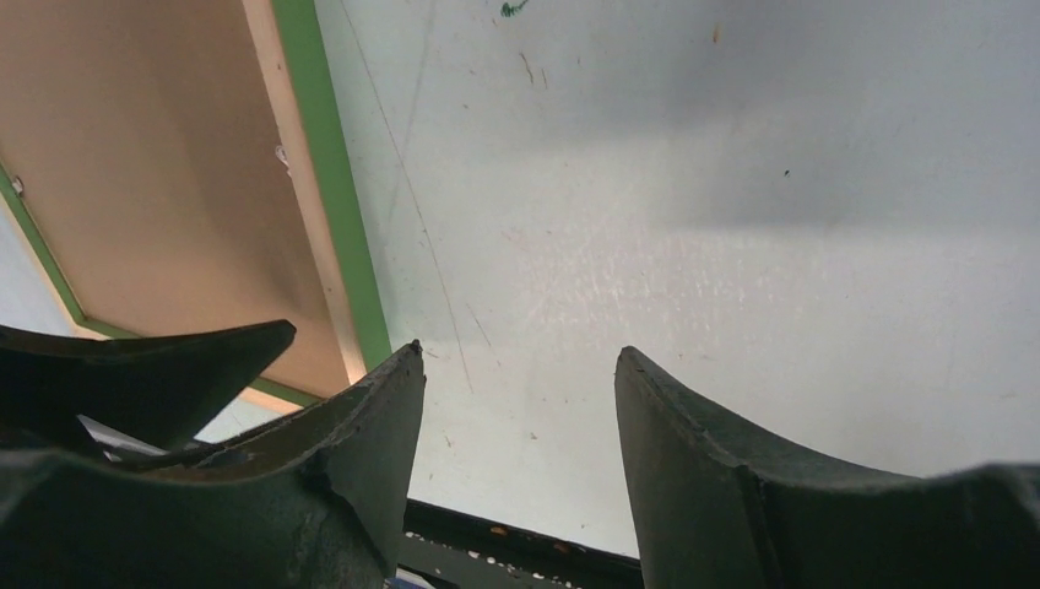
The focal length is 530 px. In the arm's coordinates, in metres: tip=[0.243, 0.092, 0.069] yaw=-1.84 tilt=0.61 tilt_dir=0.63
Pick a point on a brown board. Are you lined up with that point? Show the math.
Brown board: at (139, 131)
Where the gripper would land if lowered vertically: (597, 266)
Gap right in the picture ≈ -0.269 m
Gap up in the picture ≈ 0.021 m
Picture right, in the arm's axes = (cos(yaw), sin(yaw)) = (cos(-1.84), sin(-1.84)) = (-0.266, -0.964)
Picture up, in the arm's axes = (-sin(yaw), cos(yaw)) = (0.964, -0.266)
Move = gap right × picture right + gap up × picture up = -0.269 × (-0.266, -0.964) + 0.021 × (0.964, -0.266) = (0.092, 0.254) m
Goal = tip + move = (0.243, 0.092) + (0.092, 0.254) = (0.335, 0.346) m
Length of the move = √(0.092² + 0.254²) = 0.270 m
Lined up (within 0.02 m)? 0.270 ≥ 0.02, so no
